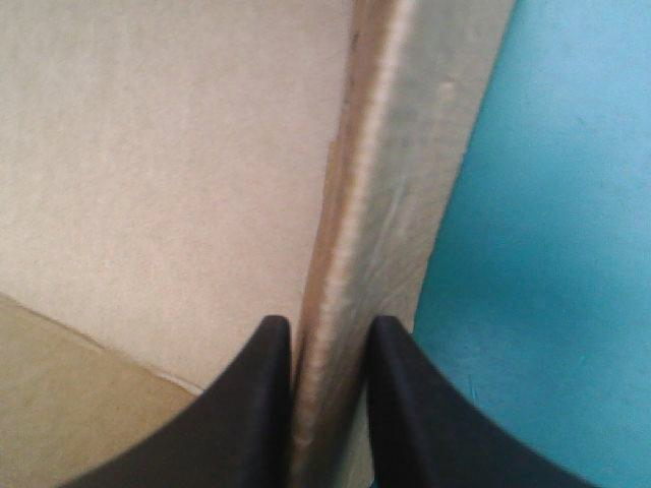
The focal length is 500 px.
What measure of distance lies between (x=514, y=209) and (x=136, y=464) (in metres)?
0.132

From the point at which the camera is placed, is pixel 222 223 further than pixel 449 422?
Yes

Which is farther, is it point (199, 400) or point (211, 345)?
point (211, 345)

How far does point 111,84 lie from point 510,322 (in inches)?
6.60

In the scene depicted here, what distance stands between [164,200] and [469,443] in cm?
15.3

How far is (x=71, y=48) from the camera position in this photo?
0.651ft

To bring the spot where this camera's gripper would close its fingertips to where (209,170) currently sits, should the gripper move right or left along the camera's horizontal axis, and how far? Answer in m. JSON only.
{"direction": "left", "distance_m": 0.044}

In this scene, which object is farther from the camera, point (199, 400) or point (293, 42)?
point (293, 42)

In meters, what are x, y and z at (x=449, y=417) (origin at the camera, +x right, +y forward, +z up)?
(0.019, 0.078, -0.030)

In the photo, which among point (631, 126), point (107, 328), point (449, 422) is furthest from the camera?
point (107, 328)

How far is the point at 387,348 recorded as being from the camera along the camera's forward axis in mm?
101

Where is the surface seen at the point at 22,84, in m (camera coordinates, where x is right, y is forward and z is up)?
(-0.125, 0.211, 0.056)

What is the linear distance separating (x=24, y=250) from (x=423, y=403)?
20.2 cm

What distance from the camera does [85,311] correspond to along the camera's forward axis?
21.1 centimetres

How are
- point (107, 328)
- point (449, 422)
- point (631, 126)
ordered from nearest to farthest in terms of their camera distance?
1. point (449, 422)
2. point (631, 126)
3. point (107, 328)

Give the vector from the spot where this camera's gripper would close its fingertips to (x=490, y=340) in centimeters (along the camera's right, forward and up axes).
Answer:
(5.4, 4.5, -0.7)

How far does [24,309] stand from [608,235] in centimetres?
23.0

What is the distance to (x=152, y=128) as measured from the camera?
19.0 centimetres

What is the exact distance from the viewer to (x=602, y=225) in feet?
0.495

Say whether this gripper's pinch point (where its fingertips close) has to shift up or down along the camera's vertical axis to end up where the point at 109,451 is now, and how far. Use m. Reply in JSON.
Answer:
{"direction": "down", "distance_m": 0.044}

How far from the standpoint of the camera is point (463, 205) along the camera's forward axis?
6.51 inches

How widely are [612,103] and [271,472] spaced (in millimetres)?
134

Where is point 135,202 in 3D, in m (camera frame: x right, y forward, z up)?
(-0.074, 0.199, 0.007)

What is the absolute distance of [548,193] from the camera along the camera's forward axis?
0.156 metres

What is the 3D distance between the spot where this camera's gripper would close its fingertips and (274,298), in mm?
60

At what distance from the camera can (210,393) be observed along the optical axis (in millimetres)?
84

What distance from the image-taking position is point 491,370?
16.8 centimetres
